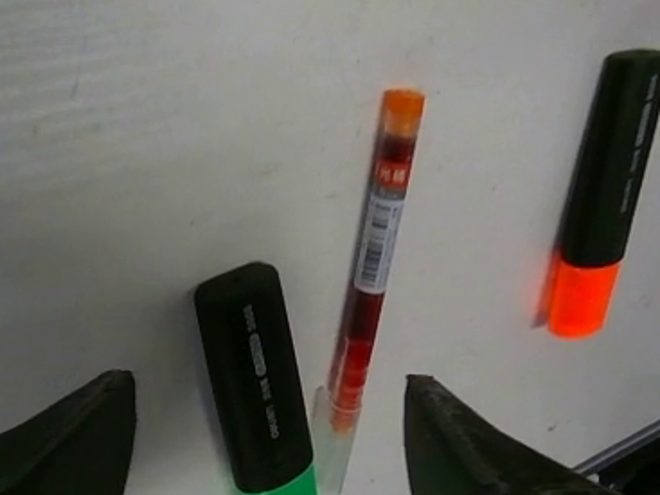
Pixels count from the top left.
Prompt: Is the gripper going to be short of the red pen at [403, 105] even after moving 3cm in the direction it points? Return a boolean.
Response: true

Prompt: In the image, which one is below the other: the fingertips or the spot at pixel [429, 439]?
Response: the spot at pixel [429, 439]

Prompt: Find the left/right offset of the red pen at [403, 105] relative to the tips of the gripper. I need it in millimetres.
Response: 34mm right

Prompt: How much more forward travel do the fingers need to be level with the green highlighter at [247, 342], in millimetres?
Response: 32mm

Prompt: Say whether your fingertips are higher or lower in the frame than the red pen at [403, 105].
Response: lower

